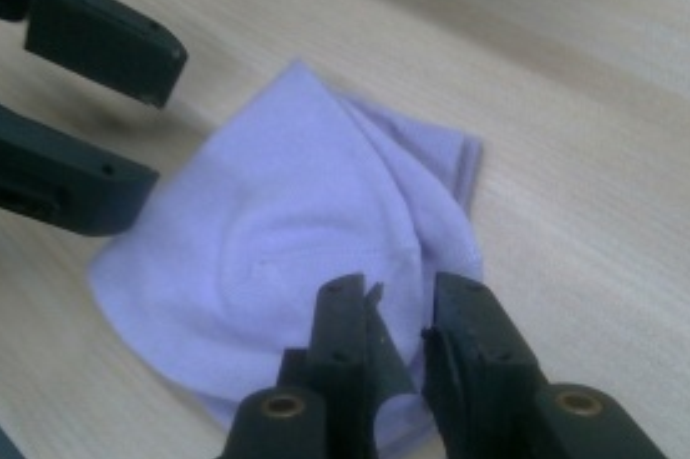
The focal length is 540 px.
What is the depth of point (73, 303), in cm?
17.0
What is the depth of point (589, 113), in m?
0.15
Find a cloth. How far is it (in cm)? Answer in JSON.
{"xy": [320, 193], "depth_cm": 11.9}
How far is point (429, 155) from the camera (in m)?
0.15
